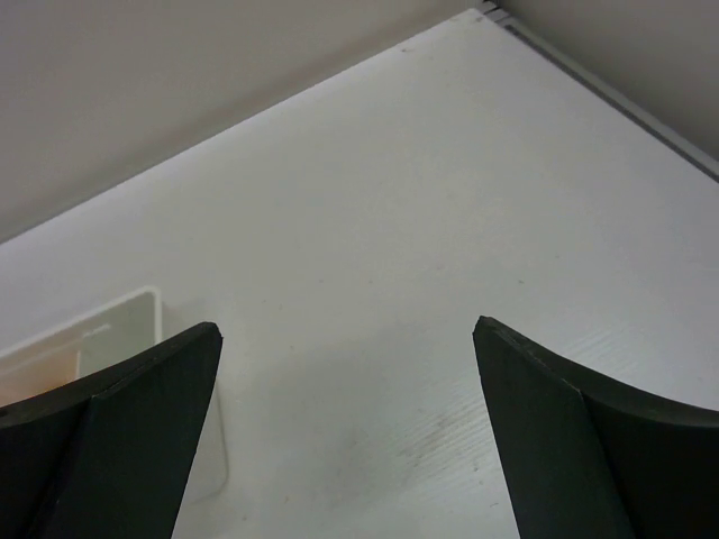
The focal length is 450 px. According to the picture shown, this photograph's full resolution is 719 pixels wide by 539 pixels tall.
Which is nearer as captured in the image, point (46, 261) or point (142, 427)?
point (142, 427)

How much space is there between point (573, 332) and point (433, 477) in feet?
0.472

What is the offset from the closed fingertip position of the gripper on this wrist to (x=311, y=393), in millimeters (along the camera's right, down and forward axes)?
(-34, 76, 199)

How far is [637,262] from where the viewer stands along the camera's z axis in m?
0.338

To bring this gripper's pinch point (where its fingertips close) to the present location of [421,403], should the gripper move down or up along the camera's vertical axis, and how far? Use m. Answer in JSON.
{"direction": "down", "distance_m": 0.076}

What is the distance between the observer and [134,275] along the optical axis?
18.65 inches

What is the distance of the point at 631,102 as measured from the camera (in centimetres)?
42.9

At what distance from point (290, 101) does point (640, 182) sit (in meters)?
0.415

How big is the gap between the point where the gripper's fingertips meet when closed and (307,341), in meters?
0.232

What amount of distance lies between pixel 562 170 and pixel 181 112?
45.9 centimetres

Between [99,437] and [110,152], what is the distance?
1.933 feet

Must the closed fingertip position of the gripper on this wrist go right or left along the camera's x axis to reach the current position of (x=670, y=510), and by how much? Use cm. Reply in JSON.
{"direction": "right", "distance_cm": 4.7}

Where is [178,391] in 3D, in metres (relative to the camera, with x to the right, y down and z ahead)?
(-0.049, 0.032, 0.118)

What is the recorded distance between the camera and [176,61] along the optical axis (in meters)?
0.519

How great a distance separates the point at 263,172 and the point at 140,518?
453 millimetres

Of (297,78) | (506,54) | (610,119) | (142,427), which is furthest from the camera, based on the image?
(297,78)

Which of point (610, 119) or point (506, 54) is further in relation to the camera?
point (506, 54)

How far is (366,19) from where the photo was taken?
0.568 meters

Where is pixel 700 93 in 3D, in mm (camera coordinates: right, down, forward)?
(297, -157, 385)

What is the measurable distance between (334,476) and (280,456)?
45mm

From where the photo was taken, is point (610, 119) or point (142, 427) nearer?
point (142, 427)

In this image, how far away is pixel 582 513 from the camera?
7.9 centimetres

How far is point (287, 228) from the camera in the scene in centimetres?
45.2

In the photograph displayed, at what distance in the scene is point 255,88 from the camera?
1.898 ft

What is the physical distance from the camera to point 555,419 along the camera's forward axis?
8.9cm

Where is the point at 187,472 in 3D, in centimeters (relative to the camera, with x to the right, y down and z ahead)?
(-4.9, 5.6, 12.4)

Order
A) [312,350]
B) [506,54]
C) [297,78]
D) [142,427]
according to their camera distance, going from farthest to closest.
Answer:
[297,78] → [506,54] → [312,350] → [142,427]
